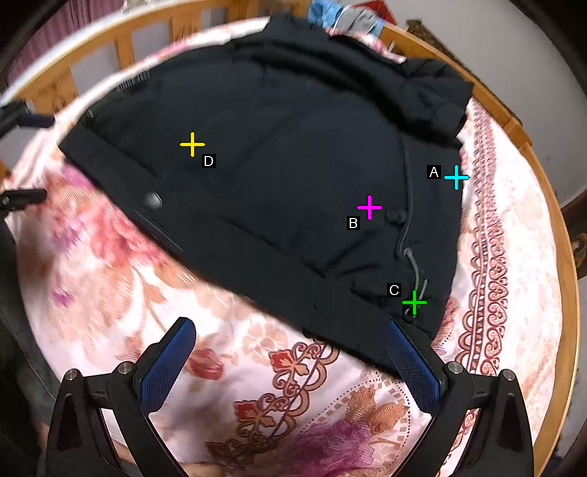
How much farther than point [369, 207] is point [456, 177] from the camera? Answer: The gap is 5.6 cm.
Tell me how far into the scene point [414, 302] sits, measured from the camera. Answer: About 16.5 cm.
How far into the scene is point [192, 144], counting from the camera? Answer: The camera is 16.6 cm from point [192, 144].
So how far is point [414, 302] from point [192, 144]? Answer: It's about 23.5 cm.
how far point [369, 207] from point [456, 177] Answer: approx 18.7 cm
